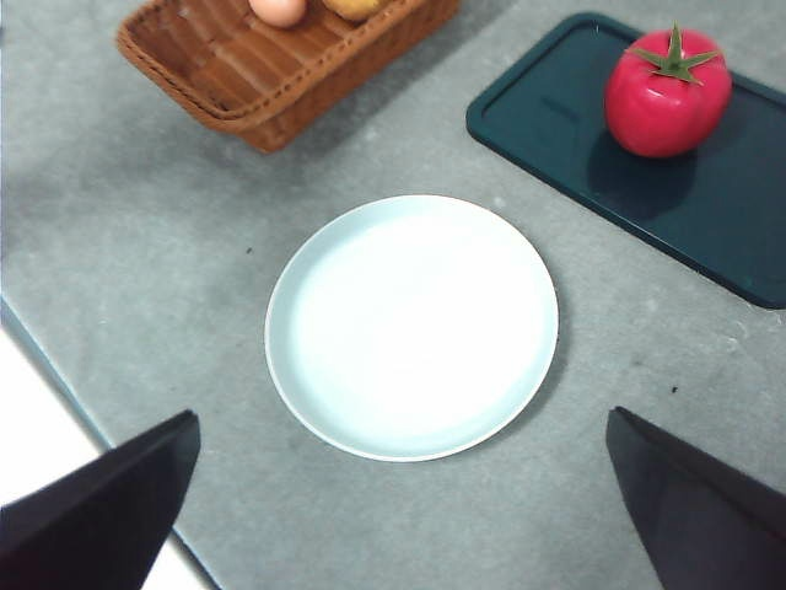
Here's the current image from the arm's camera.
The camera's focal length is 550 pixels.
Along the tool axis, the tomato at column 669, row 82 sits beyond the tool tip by 26.4cm.
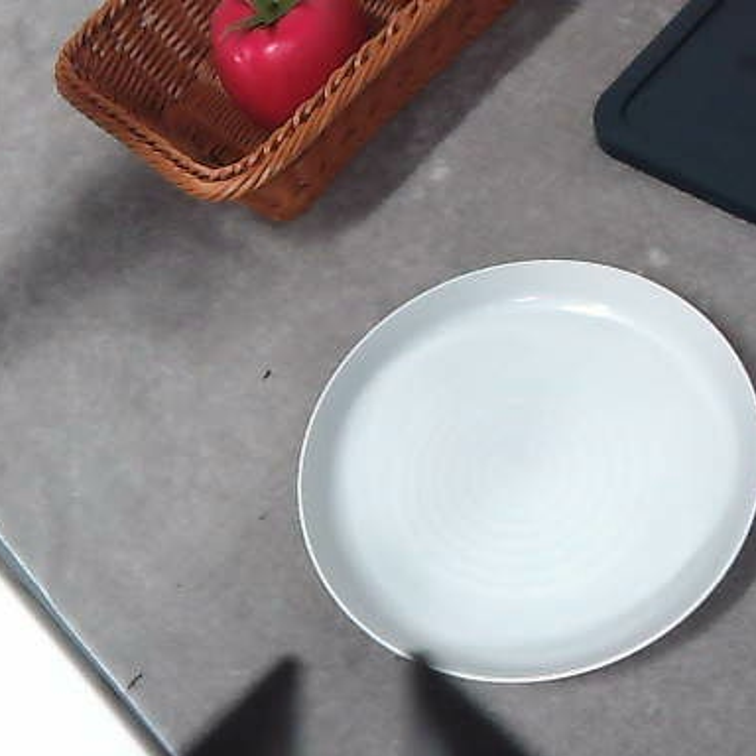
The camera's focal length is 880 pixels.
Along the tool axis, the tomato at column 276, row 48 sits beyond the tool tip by 38.1cm.
